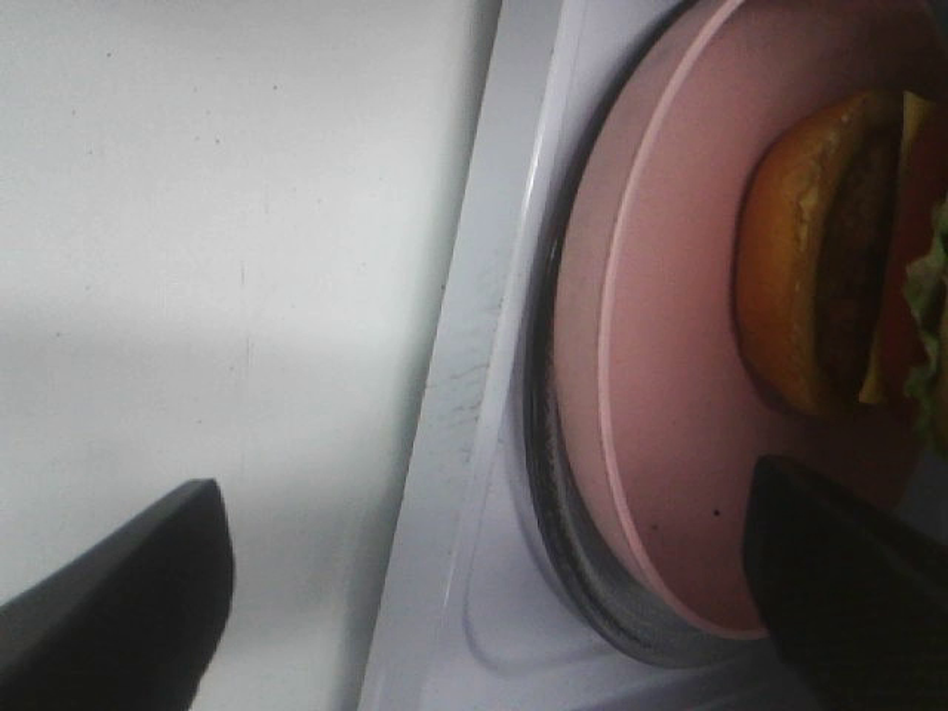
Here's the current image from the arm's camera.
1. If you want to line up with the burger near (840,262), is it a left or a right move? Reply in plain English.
For alignment with the burger near (840,262), the direction of travel is right.
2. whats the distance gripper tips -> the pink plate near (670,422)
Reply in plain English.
The gap between the jaw tips and the pink plate near (670,422) is about 14.2 centimetres.
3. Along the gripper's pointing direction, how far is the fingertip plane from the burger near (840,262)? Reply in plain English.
The approach-axis offset between the TCP and the burger near (840,262) is 11.6 centimetres.
